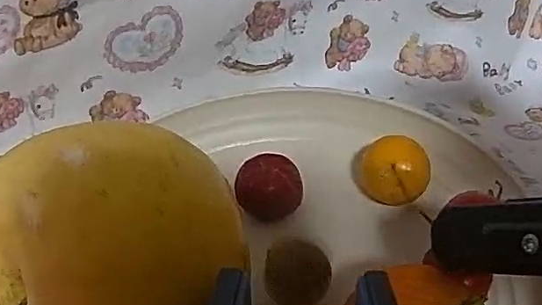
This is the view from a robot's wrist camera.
Edge to edge, how wide is the small brownish-yellow round fruit at 393,167? A rough figure will do.
A gripper closing on the small brownish-yellow round fruit at 393,167 needs an opening of about 30 mm.
depth check: the cream plate at 321,127 vs the big yellow apple at 101,235, which is farther
As for the cream plate at 321,127 and the big yellow apple at 101,235, the farther away is the cream plate.
what is distance between the cream plate at 321,127 and the small brownish-yellow round fruit at 393,167
A rough figure will do.
In the real scene, the cream plate at 321,127 and the small brownish-yellow round fruit at 393,167 are separated by 45 mm, point to point.
Checking: how far is the small brownish-yellow round fruit at 393,167 from my camera right now? A rough figure will do.
Looking through the camera, the small brownish-yellow round fruit at 393,167 is about 211 mm away.
